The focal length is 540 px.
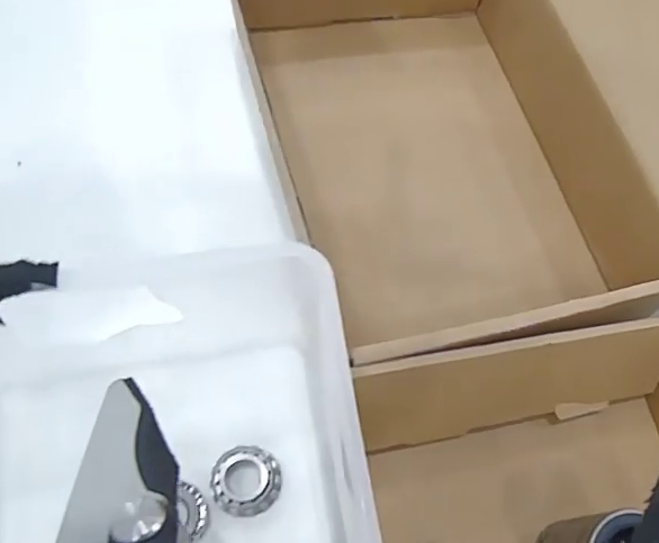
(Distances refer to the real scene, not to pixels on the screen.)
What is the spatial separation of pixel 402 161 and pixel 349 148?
0.126ft

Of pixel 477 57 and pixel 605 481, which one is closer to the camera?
pixel 605 481

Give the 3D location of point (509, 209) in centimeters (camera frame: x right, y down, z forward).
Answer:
(12.6, -4.4, 38.0)

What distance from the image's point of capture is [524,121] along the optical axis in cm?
41.9

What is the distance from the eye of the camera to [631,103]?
34.0 cm

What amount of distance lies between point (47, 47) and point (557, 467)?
465mm

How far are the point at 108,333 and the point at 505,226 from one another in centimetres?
25.6

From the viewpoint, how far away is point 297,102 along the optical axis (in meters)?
0.424

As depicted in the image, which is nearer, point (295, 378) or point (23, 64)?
point (295, 378)

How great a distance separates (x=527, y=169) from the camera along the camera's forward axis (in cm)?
39.7

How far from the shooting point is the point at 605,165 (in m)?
0.346

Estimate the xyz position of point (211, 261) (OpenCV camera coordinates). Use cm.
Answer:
(-5.2, -0.3, 25.4)

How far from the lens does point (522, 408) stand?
0.953 ft

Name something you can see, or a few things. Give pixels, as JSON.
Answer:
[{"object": "clear bin", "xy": [95, 270]}]

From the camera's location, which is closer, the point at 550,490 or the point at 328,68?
the point at 550,490

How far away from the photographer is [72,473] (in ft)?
0.986

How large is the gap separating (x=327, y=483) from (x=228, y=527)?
0.186 ft

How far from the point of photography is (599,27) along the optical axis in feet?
1.219
